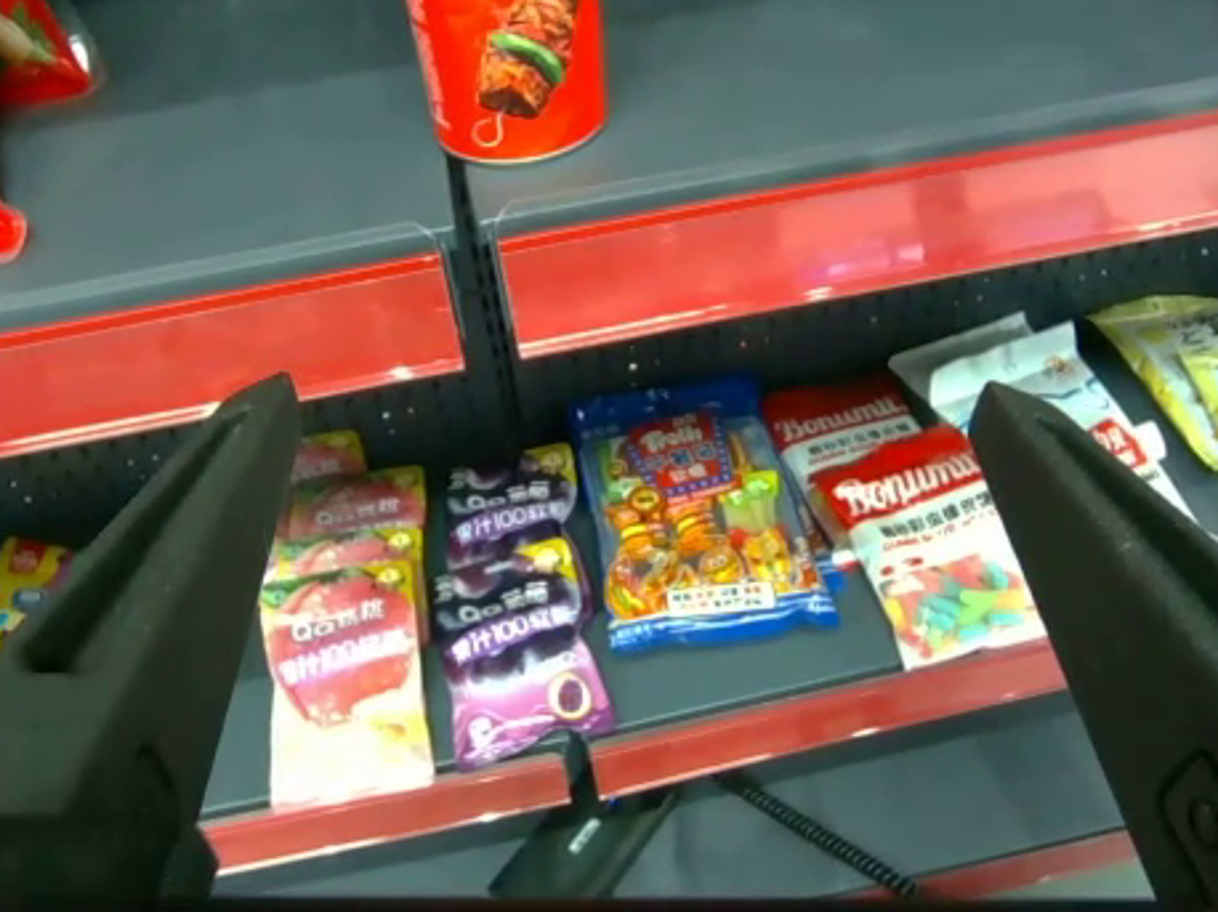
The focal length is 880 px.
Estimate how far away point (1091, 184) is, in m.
0.30
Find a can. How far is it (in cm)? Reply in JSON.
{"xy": [503, 9], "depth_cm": 27.4}
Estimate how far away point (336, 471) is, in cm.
74.0
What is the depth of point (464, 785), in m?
0.58
